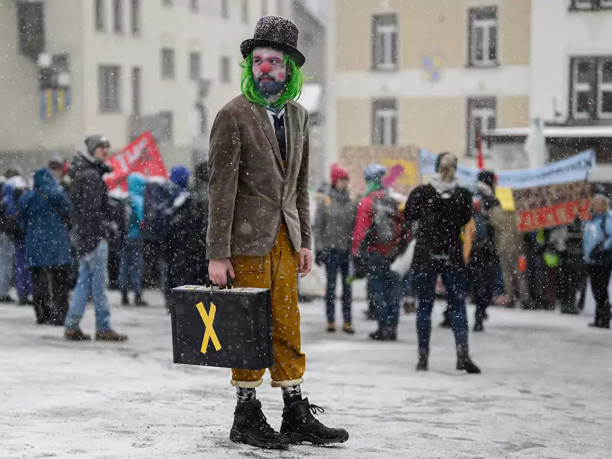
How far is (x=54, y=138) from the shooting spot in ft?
139

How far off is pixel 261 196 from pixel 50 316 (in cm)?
732

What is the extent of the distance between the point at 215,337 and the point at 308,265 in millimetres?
654

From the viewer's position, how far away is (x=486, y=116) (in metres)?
34.9

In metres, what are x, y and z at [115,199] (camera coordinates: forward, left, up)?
(14.82, 2.42, 0.38)

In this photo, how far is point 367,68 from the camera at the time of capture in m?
36.2

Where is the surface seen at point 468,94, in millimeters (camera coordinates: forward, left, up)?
(34874, -4861, 4022)

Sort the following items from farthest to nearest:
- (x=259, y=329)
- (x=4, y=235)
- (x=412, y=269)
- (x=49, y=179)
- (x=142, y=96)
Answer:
(x=142, y=96), (x=4, y=235), (x=49, y=179), (x=412, y=269), (x=259, y=329)

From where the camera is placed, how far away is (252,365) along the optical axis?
17.4ft

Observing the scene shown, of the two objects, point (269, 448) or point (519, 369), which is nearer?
point (269, 448)

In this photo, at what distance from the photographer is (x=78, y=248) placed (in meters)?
10.6

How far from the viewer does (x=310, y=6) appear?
67503 mm

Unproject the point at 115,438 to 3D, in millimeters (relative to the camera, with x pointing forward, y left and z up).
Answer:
(5740, 939, -1028)

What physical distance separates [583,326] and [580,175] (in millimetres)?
3394

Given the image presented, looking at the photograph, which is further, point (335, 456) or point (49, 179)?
point (49, 179)

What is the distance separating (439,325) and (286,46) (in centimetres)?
858

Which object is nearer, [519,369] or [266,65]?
[266,65]

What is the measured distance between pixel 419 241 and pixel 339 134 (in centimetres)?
2754

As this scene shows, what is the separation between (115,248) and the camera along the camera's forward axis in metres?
15.3

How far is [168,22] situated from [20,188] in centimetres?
3384

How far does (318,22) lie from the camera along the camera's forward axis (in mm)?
68693

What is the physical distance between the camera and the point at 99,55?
43.0 metres

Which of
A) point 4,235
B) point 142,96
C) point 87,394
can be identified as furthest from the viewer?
point 142,96
